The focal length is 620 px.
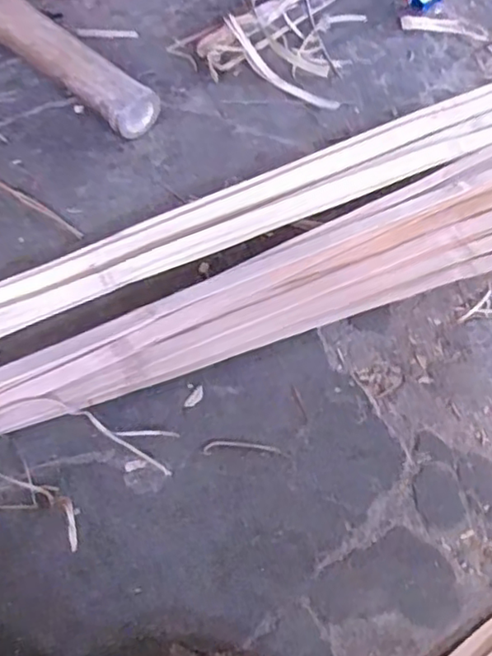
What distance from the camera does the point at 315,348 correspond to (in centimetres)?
71.7

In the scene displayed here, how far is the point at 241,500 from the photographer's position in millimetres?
616

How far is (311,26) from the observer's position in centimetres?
106.9

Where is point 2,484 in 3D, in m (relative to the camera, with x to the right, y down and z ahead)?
(-0.237, 0.159, 0.621)

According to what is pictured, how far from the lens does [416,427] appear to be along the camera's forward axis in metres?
0.665

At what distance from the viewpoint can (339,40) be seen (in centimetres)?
106.0

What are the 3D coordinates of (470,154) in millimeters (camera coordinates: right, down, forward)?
(321, -239, 880)

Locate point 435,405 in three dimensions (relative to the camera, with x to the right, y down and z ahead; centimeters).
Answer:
(21.6, 9.2, 68.0)

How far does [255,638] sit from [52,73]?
811 millimetres

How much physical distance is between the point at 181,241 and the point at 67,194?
0.624 feet

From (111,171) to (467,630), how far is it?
713mm

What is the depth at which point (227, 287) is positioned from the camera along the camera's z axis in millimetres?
728

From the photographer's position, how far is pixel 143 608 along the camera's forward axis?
1.833 feet

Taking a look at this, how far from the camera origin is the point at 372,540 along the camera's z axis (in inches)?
23.28

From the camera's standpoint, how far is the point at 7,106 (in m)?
0.950
